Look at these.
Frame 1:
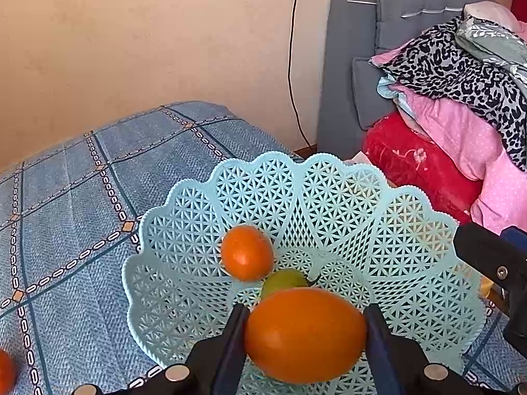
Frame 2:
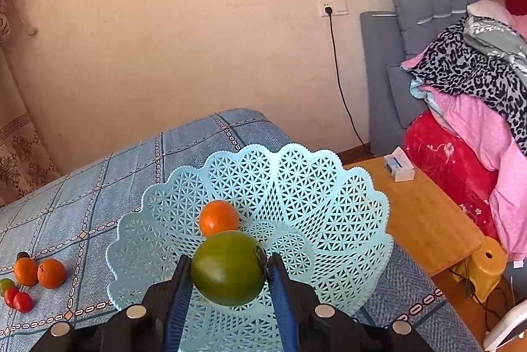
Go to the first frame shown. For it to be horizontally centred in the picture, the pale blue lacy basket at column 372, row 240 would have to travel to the left.
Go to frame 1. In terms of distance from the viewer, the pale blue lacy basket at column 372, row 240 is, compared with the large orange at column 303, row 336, farther.
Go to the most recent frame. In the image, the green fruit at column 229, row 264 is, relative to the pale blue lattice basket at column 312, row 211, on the left.
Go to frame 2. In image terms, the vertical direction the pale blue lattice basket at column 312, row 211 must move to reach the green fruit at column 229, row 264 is down.
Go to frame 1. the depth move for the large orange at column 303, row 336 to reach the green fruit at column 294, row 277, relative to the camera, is farther
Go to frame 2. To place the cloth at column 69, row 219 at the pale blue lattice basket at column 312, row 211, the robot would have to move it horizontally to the right in the image.
